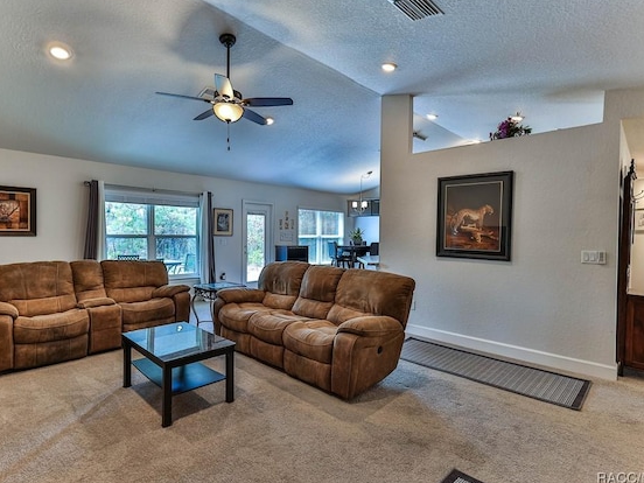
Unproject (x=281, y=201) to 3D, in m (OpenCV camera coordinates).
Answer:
(-0.93, -0.91, 8.13)

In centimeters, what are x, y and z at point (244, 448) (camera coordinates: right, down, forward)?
(-47, 125, 214)

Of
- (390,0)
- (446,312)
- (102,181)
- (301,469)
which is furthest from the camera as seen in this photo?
(102,181)

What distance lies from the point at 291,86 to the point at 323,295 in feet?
8.15

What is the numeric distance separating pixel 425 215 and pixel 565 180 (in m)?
1.46

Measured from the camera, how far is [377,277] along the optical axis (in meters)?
3.50

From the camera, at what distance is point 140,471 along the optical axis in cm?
191

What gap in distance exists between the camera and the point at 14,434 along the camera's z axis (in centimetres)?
223

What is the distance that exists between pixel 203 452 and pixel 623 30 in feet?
13.2

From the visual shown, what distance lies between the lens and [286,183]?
795 cm

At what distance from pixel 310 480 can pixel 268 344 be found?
157 centimetres

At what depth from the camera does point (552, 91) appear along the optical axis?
381 cm

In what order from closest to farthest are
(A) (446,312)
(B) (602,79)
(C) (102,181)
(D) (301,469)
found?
(D) (301,469), (B) (602,79), (A) (446,312), (C) (102,181)

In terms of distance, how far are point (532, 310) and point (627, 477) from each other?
75.3 inches

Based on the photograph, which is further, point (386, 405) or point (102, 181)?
point (102, 181)

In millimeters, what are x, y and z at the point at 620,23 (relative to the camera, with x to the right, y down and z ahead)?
(2078, -1520, 2584)

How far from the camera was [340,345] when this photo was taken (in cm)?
276

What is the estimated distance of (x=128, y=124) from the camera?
4.49 meters

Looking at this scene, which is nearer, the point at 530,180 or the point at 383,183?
the point at 530,180

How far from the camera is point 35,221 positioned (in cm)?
477

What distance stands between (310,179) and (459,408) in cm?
593

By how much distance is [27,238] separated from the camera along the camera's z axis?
186 inches

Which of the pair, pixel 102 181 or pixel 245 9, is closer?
pixel 245 9
